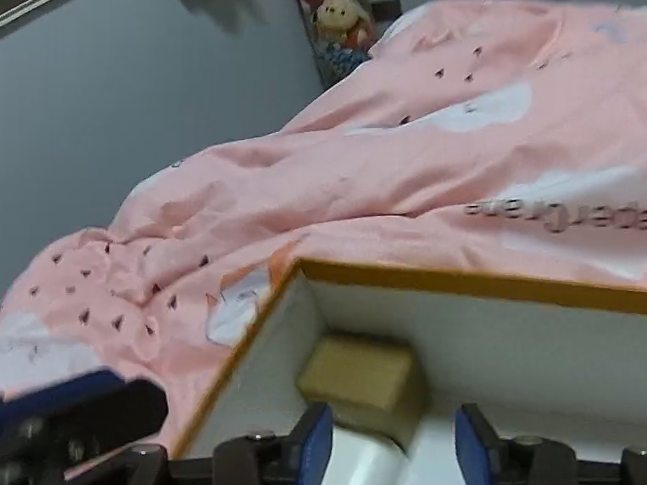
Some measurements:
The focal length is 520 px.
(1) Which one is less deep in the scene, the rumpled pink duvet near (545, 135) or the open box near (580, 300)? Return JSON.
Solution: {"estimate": "open box"}
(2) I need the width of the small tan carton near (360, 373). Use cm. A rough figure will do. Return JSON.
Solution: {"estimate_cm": 8}
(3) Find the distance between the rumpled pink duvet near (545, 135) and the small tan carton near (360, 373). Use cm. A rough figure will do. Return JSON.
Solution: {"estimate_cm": 28}
